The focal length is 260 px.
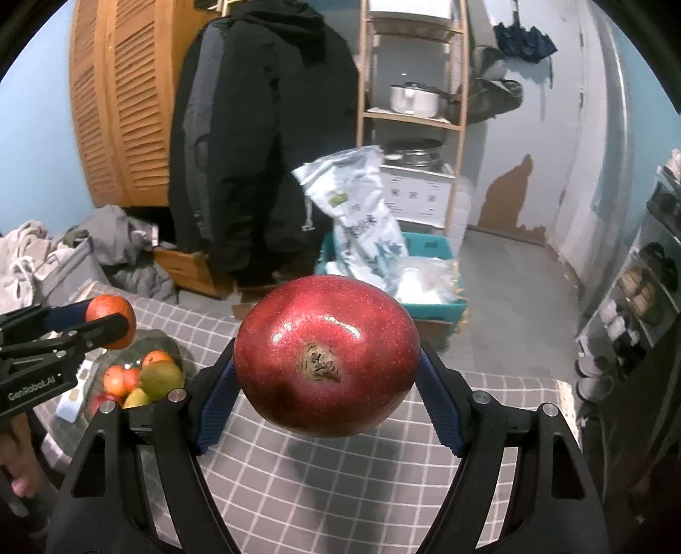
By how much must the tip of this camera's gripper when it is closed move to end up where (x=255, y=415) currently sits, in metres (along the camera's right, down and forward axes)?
(-0.108, 0.165, 0.202)

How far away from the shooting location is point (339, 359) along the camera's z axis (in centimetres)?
7.5

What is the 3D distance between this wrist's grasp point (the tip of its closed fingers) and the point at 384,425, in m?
0.287

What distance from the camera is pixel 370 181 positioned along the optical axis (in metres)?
0.603

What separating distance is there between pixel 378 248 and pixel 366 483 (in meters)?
0.481

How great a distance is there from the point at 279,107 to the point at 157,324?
1.808 feet

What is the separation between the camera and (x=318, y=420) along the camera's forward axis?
0.247 feet

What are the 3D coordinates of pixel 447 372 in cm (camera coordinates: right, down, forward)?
(4.3, 3.6, 8.5)

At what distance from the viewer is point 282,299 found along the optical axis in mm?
88

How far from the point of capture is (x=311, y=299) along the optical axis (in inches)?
3.35

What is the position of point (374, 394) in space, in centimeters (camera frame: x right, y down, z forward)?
(1.4, 3.8, 7.7)

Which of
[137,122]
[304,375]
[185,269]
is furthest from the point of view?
[185,269]

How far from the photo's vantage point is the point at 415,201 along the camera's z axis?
0.705m

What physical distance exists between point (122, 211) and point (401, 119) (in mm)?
1041

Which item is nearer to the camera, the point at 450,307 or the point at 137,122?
the point at 450,307

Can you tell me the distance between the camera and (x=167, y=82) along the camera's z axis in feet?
1.592

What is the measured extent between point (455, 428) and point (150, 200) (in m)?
1.045

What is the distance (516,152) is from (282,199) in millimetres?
1397

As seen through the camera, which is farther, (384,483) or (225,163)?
(225,163)

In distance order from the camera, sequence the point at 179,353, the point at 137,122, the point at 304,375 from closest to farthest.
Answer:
the point at 304,375
the point at 179,353
the point at 137,122

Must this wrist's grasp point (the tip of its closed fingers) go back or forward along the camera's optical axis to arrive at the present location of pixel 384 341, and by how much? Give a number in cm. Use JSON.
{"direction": "back", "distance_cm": 4.9}

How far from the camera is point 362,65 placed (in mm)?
542

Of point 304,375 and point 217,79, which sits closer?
point 304,375

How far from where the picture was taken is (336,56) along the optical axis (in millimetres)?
627

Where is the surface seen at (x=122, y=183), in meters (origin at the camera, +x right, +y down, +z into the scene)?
(-0.825, -0.367, 0.757)

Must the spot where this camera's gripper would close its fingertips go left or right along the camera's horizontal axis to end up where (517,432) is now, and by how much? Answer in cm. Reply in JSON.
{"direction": "right", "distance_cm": 5.8}

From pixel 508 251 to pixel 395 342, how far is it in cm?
165.2
